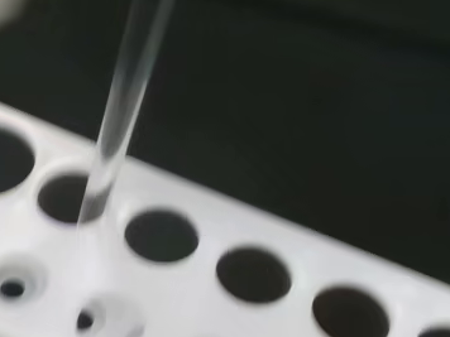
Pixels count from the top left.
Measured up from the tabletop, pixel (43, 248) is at 3.2 inches.
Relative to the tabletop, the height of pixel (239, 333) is 3.1 inches.
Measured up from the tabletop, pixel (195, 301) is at 3.2 inches.
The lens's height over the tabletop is 10.8 inches.
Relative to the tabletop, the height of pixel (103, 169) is 3.6 inches.
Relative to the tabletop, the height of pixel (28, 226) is 3.2 inches.
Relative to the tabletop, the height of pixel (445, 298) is 3.1 inches.
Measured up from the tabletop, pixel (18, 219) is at 3.2 inches.
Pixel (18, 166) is 0.0 inches above the tabletop.
